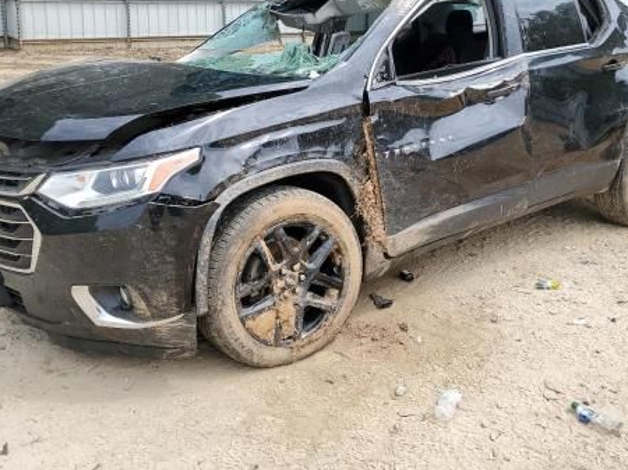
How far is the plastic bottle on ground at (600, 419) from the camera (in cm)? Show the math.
Edge pixels: (570, 408), (621, 429)
Actual span ≈ 22.0 cm
Span in the image = √((621 − 570)² + (429 − 408)²) = 55 px
Focal length ≈ 710 px
Depth = focal length × actual span / span in the image = 710 × 22.0 / 55 = 284.0 cm
